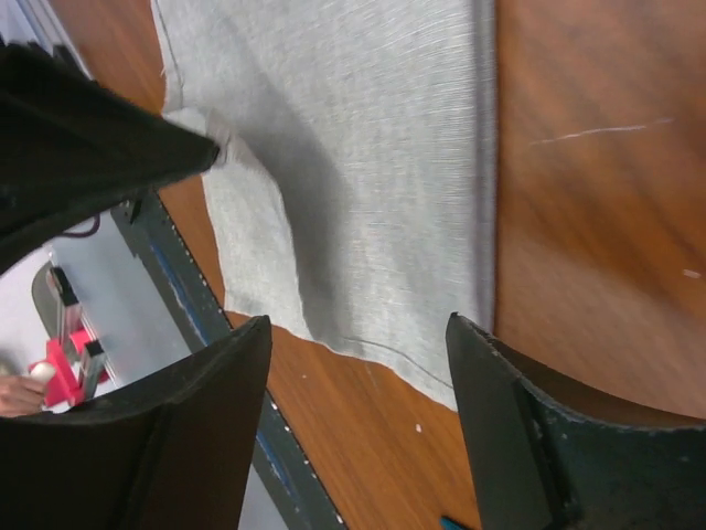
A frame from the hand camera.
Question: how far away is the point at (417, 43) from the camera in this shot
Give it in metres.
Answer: 0.187 metres

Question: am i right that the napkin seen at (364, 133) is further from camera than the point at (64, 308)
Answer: No

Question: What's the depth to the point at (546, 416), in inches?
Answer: 2.7 inches

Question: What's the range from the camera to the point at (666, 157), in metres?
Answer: 0.141 metres

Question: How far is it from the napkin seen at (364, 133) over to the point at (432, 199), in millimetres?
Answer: 51 millimetres

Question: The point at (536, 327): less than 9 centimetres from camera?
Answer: No

